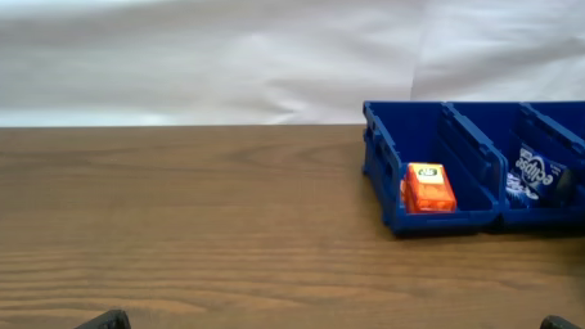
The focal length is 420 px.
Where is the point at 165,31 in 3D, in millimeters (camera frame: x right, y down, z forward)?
(-159, -167, 549)

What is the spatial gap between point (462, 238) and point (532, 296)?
8.5 centimetres

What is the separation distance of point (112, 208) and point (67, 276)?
3.92 inches

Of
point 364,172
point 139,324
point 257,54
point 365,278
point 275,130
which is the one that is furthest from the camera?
point 275,130

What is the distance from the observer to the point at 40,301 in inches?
13.10

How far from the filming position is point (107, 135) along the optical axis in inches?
23.33

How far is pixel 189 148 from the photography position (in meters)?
0.56

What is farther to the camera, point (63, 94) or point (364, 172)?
point (63, 94)

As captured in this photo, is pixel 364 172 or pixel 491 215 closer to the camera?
pixel 491 215

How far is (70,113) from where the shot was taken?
60.4cm

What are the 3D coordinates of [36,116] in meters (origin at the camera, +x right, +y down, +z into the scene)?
(-0.352, -0.066, 0.606)

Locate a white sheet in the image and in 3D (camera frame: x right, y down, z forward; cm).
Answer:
(181, 58), at (-14.3, -13.8, 56.6)

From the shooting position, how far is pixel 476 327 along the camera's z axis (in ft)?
0.99

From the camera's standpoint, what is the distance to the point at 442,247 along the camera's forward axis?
1.259 ft

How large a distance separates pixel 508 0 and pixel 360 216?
1.165 ft

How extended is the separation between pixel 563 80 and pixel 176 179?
1.827 ft

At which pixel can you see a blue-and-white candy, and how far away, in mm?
[539,174], 428 mm

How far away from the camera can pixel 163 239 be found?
398 mm

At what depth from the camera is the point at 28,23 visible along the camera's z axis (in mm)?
547
